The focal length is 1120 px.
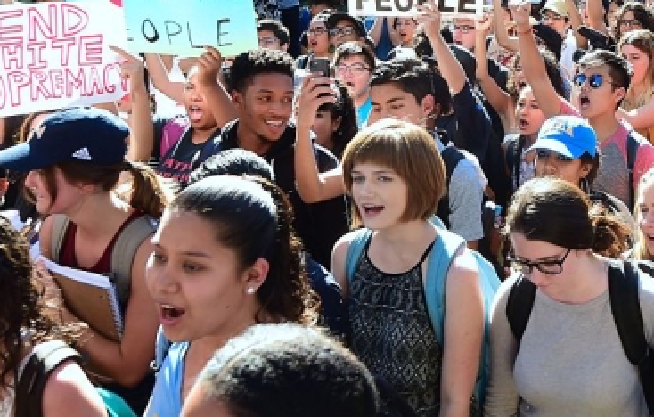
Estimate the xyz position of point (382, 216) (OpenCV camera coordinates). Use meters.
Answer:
(0.16, 0.02, 3.21)

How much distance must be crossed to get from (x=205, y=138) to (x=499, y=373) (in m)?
2.11

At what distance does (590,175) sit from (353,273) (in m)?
1.38

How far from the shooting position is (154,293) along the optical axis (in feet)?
8.28

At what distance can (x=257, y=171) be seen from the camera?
3.25m

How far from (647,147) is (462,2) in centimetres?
203

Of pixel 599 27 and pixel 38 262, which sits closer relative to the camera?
pixel 38 262

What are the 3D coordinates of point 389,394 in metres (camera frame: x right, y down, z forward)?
(0.15, 0.46, 2.75)

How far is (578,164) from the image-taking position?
13.7 feet

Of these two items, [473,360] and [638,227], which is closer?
[473,360]

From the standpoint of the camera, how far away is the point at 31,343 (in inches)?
98.4

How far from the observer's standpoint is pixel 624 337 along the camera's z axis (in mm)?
3047

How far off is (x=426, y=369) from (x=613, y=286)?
0.57 m

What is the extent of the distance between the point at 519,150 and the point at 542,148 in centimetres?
119

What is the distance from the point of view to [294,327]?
1928mm

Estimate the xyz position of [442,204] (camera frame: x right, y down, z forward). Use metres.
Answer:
(0.45, -0.02, 4.30)

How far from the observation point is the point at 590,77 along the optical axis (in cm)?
517

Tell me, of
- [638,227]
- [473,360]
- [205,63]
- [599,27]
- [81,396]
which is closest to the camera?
[81,396]

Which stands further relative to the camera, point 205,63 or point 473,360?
point 205,63

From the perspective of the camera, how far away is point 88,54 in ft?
17.8

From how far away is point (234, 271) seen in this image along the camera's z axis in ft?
8.37

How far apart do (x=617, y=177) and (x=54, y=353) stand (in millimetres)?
3154

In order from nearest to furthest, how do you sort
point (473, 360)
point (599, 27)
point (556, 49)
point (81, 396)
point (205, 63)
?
point (81, 396) → point (473, 360) → point (205, 63) → point (556, 49) → point (599, 27)
